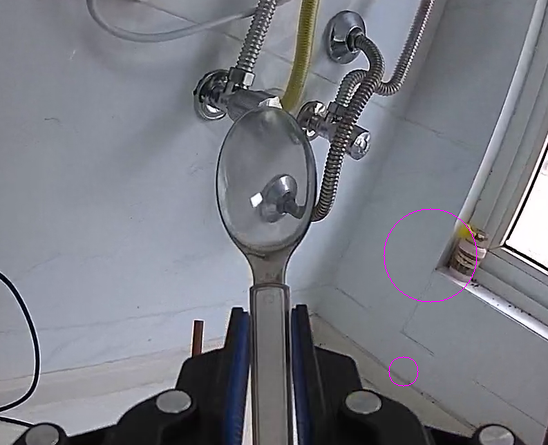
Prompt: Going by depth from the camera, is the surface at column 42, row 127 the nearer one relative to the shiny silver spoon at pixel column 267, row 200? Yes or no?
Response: no

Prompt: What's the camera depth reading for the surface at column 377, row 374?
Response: approx. 652 mm

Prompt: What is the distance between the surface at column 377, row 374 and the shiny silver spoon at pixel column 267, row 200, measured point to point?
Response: approx. 601 mm

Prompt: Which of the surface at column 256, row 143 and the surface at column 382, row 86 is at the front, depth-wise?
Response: the surface at column 256, row 143

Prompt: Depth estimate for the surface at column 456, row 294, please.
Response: approx. 585 mm

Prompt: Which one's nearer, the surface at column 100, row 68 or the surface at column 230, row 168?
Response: the surface at column 230, row 168

